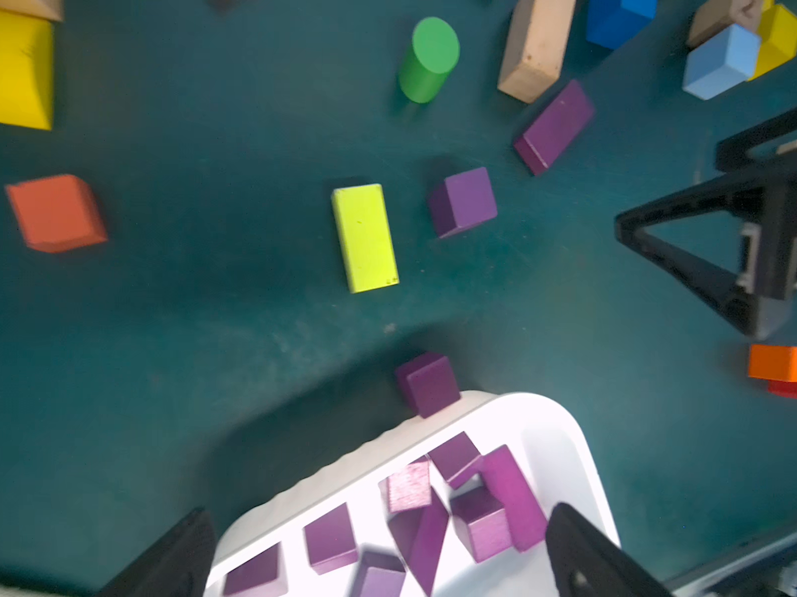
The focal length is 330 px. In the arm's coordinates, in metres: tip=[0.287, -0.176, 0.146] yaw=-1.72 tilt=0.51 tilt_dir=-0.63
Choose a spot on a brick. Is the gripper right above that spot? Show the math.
Brick: pixel (566, 115)
Where the gripper would land: (329, 399)
Gap right in the image: about 0.167 m
Gap up in the image: about 0.185 m
Image right, in the arm's axes = (cos(yaw), sin(yaw)) = (cos(-1.72), sin(-1.72)) = (-0.149, -0.989)
Image up, in the arm's axes = (-sin(yaw), cos(yaw)) = (0.989, -0.149)
Move = gap right * image right + gap up * image up = 0.167 * (-0.149, -0.989) + 0.185 * (0.989, -0.149) = (0.158, -0.193) m
New position = tip + move = (0.287, -0.176) + (0.158, -0.193) = (0.445, -0.369) m
Distance to move = sqrt(0.158^2 + (-0.193)^2) = 0.249 m
Lined up (within 0.02 m)? 0.249 >= 0.02, so no
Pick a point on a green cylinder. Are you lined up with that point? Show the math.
Green cylinder: pixel (430, 60)
Where the gripper would land: (329, 399)
Gap right in the image: about 0.056 m
Gap up in the image: about 0.191 m
Image right, in the arm's axes = (cos(yaw), sin(yaw)) = (cos(-1.72), sin(-1.72)) = (-0.149, -0.989)
Image up, in the arm's axes = (-sin(yaw), cos(yaw)) = (0.989, -0.149)
Move = gap right * image right + gap up * image up = 0.056 * (-0.149, -0.989) + 0.191 * (0.989, -0.149) = (0.181, -0.084) m
New position = tip + move = (0.287, -0.176) + (0.181, -0.084) = (0.468, -0.260) m
Distance to move = sqrt(0.181^2 + (-0.084)^2) = 0.200 m
Lined up (within 0.02 m)? 0.200 >= 0.02, so no
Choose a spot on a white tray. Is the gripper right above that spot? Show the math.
White tray: pixel (540, 442)
Where the gripper would land: (329, 399)
Gap right in the image: about 0.139 m
Gap up in the image: about -0.029 m
Image right, in the arm's axes = (cos(yaw), sin(yaw)) = (cos(-1.72), sin(-1.72)) = (-0.149, -0.989)
Image up, in the arm's axes = (-sin(yaw), cos(yaw)) = (0.989, -0.149)
Move = gap right * image right + gap up * image up = 0.139 * (-0.149, -0.989) + (-0.029) * (0.989, -0.149) = (-0.049, -0.133) m
New position = tip + move = (0.287, -0.176) + (-0.049, -0.133) = (0.238, -0.309) m
Distance to move = sqrt((-0.049)^2 + (-0.133)^2) = 0.142 m
Lined up (within 0.02 m)? 0.142 >= 0.02, so no
